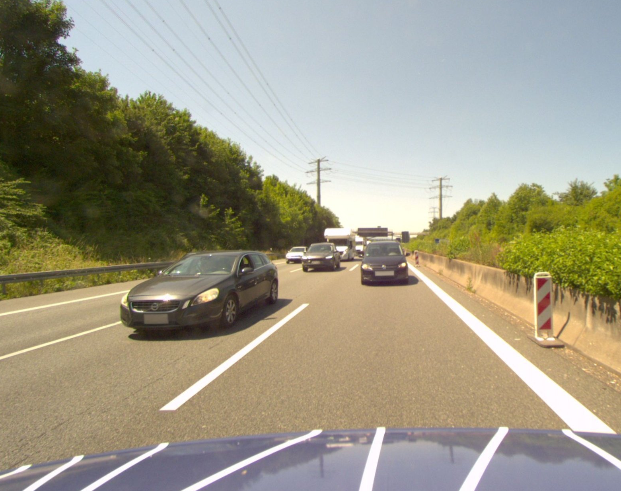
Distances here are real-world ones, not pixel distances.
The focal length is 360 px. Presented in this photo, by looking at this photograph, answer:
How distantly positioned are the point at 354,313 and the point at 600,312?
5361mm

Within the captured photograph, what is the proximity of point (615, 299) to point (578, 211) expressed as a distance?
181 feet

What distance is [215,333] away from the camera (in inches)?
274

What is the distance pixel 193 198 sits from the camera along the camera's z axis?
44.3 metres

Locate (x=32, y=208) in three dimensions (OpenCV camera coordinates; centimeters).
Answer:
(-1391, -190, 2212)

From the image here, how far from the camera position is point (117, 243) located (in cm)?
2706

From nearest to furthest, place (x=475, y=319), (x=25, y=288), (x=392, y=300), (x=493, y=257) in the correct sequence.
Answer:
(x=475, y=319)
(x=493, y=257)
(x=392, y=300)
(x=25, y=288)

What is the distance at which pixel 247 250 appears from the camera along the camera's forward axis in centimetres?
4389

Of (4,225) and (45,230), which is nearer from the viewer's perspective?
(4,225)

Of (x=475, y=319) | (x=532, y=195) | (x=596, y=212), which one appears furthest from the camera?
(x=532, y=195)

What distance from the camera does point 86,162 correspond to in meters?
27.2

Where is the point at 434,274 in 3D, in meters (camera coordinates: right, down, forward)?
(6.25, 1.46, 17.03)

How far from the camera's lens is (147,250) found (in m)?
28.7

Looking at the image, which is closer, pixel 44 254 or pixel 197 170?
pixel 44 254

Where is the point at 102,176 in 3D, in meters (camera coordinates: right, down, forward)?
(-14.73, -5.05, 30.50)

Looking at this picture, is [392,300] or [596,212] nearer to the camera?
[392,300]

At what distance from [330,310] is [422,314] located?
234 cm

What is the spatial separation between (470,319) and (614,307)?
3817 mm

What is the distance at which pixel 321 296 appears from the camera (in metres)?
11.8

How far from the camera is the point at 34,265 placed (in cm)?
1838

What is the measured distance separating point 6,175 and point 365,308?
2265 centimetres

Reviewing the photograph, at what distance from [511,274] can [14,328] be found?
10887 millimetres

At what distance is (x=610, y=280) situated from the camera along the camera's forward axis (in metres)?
3.64
